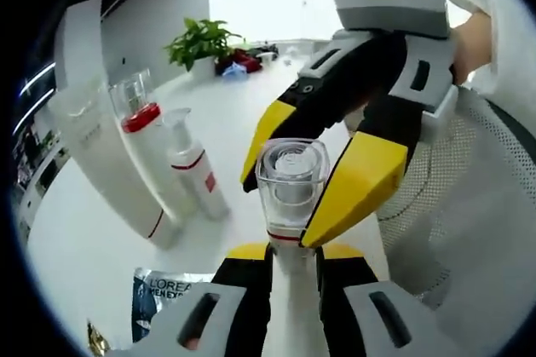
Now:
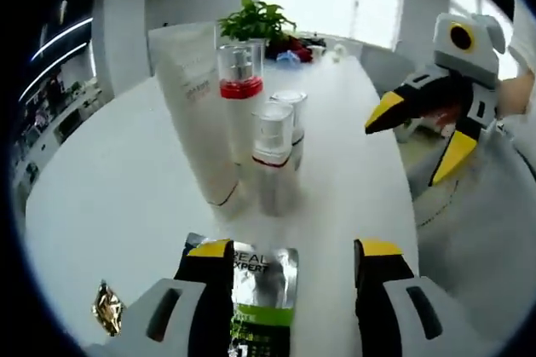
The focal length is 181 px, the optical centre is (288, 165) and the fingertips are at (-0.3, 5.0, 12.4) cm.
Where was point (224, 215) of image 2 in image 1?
[160, 245]
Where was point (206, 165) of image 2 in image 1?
[124, 201]
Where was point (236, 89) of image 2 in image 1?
[135, 121]
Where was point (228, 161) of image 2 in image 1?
[145, 192]
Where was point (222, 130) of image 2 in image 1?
[128, 165]
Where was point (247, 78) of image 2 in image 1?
[143, 107]
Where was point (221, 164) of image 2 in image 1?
[139, 196]
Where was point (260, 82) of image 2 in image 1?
[153, 109]
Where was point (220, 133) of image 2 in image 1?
[125, 168]
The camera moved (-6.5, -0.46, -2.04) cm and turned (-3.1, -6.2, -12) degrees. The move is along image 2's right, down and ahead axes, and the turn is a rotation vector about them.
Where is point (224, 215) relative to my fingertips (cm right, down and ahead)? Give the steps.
Match in image 1: (160, 245)
Lens distortion: too large to triangulate
Depth by eye ≈ 18.6 cm
Right of the camera ≈ -7.1 cm
Down from the camera ≈ 5.6 cm
From the fingertips = (right, down, depth) − fingertips = (-7.1, 5.6, 18.6) − (-0.3, 5.0, 12.4) = (-6.8, 0.6, 6.2) cm
Between the fingers? no
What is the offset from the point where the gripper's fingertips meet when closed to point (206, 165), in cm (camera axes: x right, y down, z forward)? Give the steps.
Match in image 1: (124, 201)
Lens distortion: too large to triangulate
Depth by eye ≈ 13.4 cm
Right of the camera ≈ -6.6 cm
Down from the camera ≈ 0.1 cm
From the fingertips = (right, down, depth) − fingertips = (-6.6, 0.1, 13.4) − (-0.3, 5.0, 12.4) = (-6.3, -4.9, 1.0) cm
Between the fingers? no
